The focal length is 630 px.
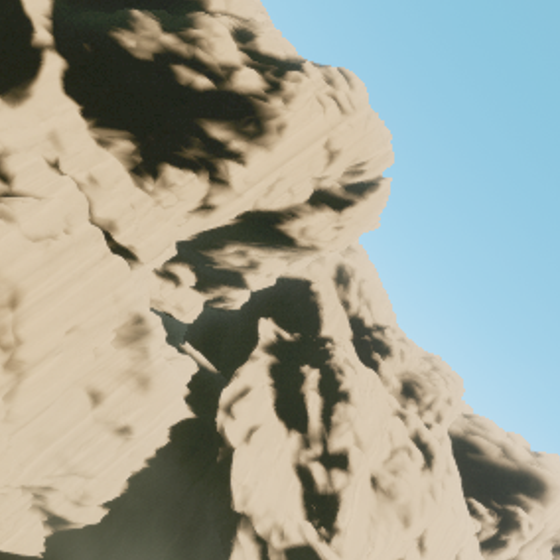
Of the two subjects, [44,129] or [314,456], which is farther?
[314,456]

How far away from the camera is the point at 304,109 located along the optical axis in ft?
124

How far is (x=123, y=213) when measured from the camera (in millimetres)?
33372

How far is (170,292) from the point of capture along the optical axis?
49.4 m

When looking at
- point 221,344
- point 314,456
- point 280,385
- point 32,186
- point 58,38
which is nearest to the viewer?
point 32,186

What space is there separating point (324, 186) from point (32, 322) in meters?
23.2

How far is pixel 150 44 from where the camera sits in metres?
36.0

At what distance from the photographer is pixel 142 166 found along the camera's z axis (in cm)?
3567

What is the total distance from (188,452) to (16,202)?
19548mm

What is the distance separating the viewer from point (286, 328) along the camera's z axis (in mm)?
58068

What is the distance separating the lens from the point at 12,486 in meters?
31.9

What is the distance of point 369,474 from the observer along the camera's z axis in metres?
46.0

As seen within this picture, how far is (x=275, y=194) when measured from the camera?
41.7m

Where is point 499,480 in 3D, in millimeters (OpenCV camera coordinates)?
(23702, 21706, 65978)

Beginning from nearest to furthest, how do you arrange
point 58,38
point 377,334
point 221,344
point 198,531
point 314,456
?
point 58,38, point 198,531, point 314,456, point 221,344, point 377,334

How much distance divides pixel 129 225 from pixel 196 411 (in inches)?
582

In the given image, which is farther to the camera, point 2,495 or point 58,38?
point 58,38

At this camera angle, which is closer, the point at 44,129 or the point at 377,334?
the point at 44,129

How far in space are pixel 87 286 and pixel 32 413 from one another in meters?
7.01

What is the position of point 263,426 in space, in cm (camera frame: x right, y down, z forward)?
(-116, 1037, 4345)

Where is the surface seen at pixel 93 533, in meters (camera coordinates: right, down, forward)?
(-10.71, 14.66, 35.57)

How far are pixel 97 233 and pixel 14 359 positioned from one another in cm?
714

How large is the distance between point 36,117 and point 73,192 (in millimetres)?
4459
